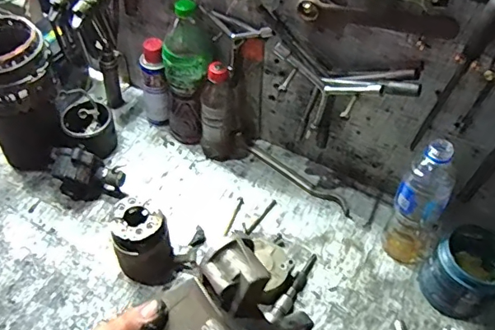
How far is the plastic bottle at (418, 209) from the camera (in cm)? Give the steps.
Edges: (447, 141), (393, 260)
True size ≈ 18.1 cm
Apparent size = sqrt((447 - 393)^2 + (260 - 141)^2) = 131 px
Focal length ≈ 480 px
Depth = focal length * true size / apparent size = 480 * 18.1 / 131 = 66.3 cm
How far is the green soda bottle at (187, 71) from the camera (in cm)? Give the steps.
Edges: (187, 0), (187, 145)
True size ≈ 24.1 cm
Apparent size = 145 - 0 = 145 px
Depth = focal length * true size / apparent size = 480 * 24.1 / 145 = 79.8 cm
